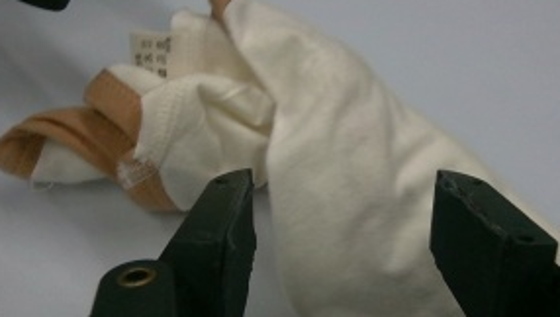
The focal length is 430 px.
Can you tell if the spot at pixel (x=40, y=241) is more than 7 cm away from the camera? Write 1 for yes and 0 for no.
1
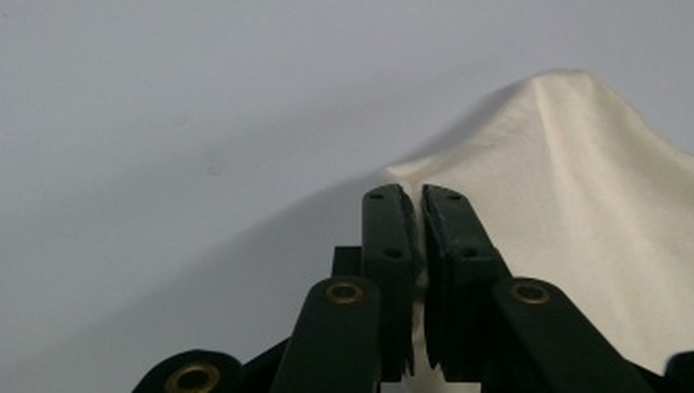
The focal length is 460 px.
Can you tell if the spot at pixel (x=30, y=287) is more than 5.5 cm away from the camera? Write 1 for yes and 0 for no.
1
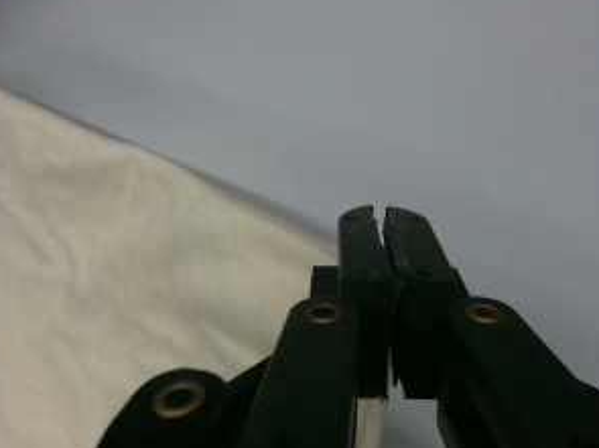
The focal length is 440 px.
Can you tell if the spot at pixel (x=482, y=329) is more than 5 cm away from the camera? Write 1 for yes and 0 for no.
1
